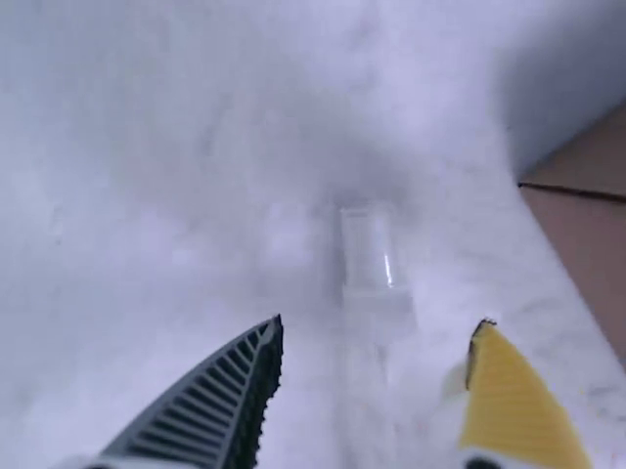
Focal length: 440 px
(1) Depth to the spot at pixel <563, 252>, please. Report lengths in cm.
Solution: 16.6 centimeters
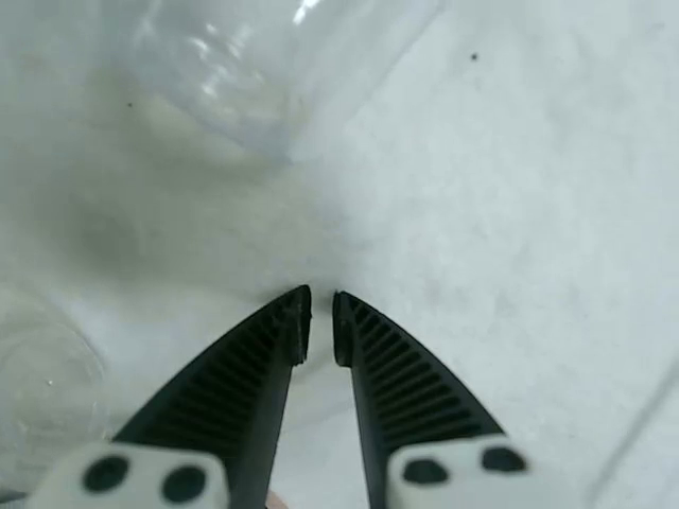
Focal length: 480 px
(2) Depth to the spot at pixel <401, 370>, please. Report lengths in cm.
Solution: 10.1 centimeters
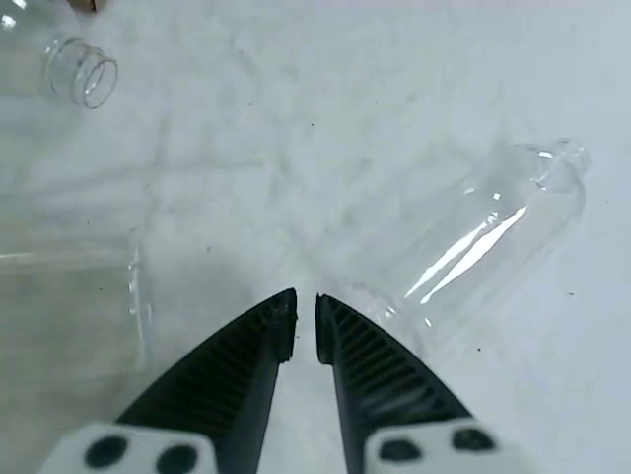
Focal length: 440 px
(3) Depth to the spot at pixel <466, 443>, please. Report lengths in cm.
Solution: 7.5 centimeters
